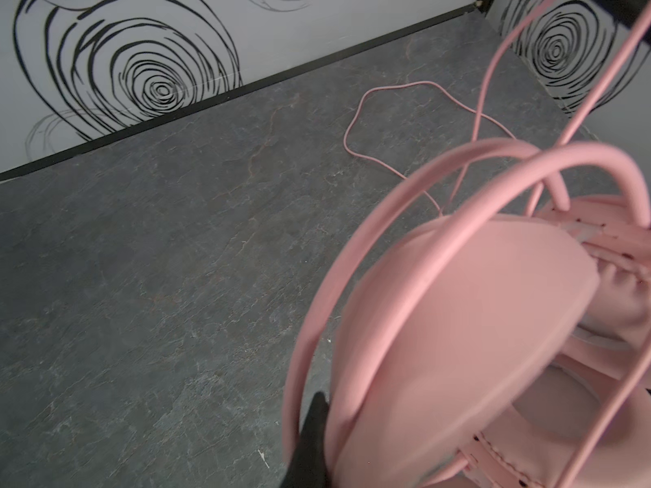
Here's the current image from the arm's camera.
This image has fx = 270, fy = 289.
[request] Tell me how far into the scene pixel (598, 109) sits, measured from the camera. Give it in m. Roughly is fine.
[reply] 0.55 m
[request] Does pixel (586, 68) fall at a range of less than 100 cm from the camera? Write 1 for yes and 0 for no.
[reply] 1
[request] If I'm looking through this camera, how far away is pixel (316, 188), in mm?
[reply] 486 mm
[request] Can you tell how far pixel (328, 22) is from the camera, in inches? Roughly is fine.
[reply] 22 in
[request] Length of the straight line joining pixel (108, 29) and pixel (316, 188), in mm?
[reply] 375 mm
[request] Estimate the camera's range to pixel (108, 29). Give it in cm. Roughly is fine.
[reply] 42 cm
